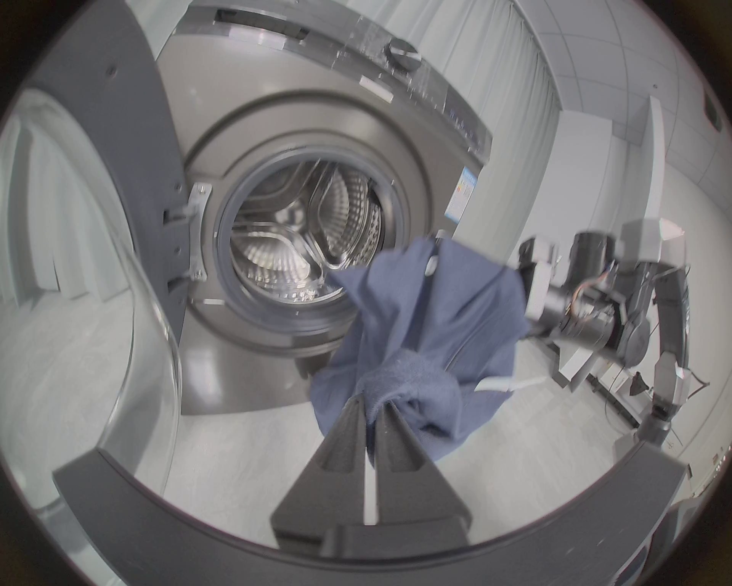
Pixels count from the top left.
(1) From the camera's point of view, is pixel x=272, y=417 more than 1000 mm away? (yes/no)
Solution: No.
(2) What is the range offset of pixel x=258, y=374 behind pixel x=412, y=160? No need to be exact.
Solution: 71 mm.
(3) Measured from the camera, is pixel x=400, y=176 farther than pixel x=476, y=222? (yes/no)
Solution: No.
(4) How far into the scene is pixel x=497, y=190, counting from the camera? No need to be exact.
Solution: 1294 mm.
